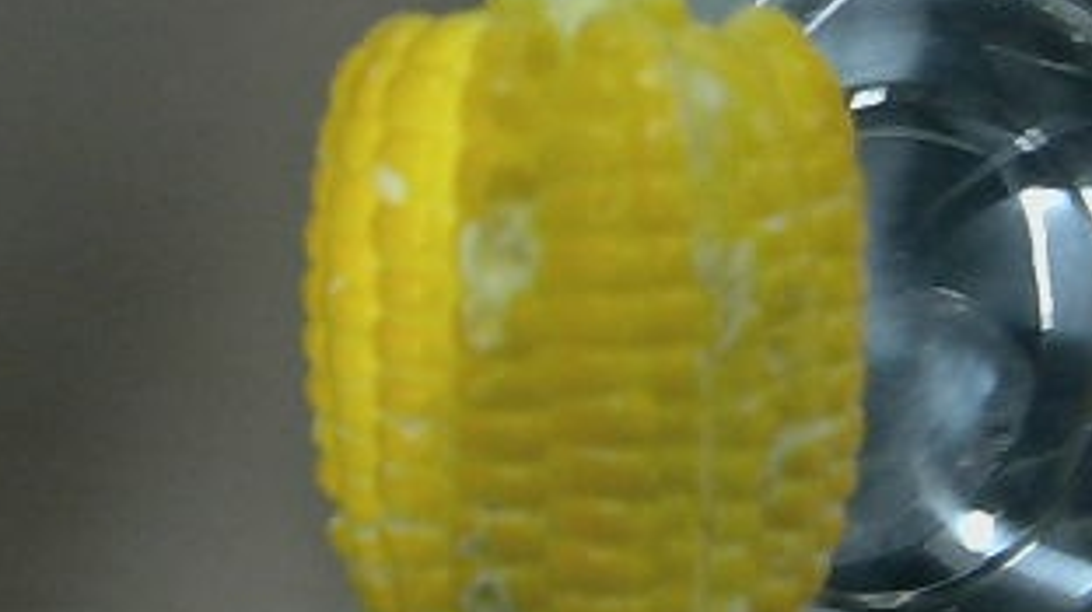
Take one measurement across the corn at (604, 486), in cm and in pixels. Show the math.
Physical size ≈ 5.1 cm
Edge pixels: (320, 486), (852, 486)
Size in the image = 852 - 320 = 532 px
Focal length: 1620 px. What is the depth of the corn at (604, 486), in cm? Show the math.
Depth = focal length * physical size / size in the image = 1620 * 5.1 / 532 = 15.5 cm
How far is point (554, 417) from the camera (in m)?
0.14
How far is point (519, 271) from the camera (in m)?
0.14
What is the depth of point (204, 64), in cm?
40.6
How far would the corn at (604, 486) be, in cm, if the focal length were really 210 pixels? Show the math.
Depth = focal length * physical size / size in the image = 210 * 5.1 / 532 = 2.0 cm
